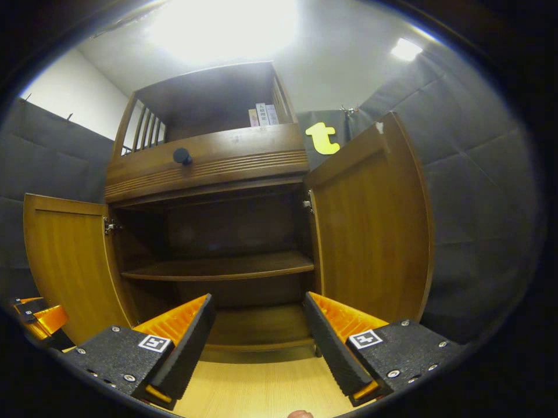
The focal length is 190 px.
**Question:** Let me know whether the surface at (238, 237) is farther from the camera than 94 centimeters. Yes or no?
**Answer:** No.

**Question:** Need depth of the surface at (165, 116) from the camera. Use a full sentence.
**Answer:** The z-distance from the camera to the surface at (165, 116) is 61.2 centimeters.

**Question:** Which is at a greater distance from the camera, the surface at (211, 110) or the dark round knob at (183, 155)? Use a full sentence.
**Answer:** In this photo, of the surface at (211, 110) and the dark round knob at (183, 155), the more distant one is the surface at (211, 110).

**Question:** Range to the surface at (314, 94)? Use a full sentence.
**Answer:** In camera coordinates, the surface at (314, 94) has a depth of 116.5 centimeters.

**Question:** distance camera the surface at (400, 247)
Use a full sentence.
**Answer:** The z-distance from the camera to the surface at (400, 247) is 15.6 centimeters.

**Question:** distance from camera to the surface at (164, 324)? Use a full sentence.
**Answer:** In this image, the depth of the surface at (164, 324) is roughly 7.7 centimeters.

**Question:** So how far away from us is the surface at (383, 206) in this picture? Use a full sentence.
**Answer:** Seen from the camera, the surface at (383, 206) lies at a depth of 18.0 centimeters.

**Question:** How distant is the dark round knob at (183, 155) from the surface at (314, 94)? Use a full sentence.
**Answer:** As the crow flies, the surface at (314, 94) to the dark round knob at (183, 155) is 130.5 centimeters.

